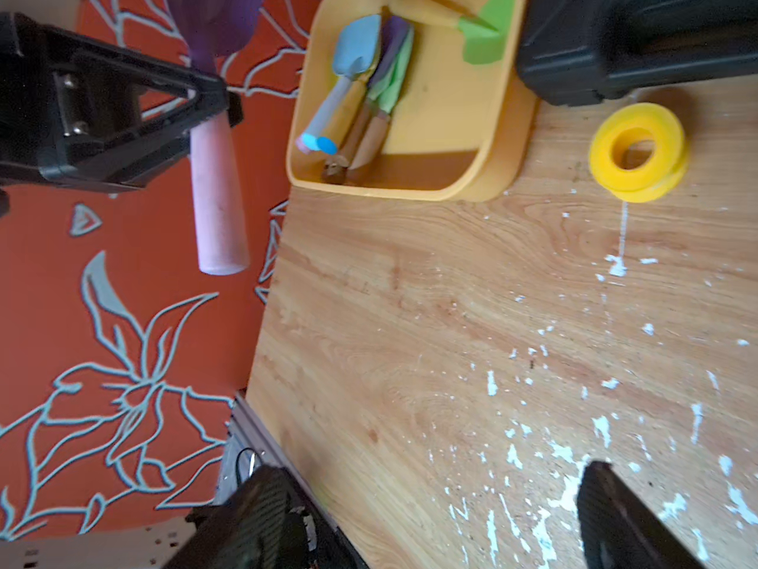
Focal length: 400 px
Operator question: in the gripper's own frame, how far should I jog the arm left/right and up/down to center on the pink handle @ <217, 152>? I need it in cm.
left by 13.1 centimetres, then up by 3.4 centimetres
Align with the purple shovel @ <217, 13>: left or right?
left
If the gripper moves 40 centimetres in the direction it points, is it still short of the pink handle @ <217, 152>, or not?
no
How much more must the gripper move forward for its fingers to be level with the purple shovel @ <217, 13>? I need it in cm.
21.2 centimetres
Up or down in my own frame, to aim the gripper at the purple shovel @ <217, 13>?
up
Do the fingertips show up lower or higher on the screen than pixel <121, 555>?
higher
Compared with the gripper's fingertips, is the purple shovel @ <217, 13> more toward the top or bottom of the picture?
top
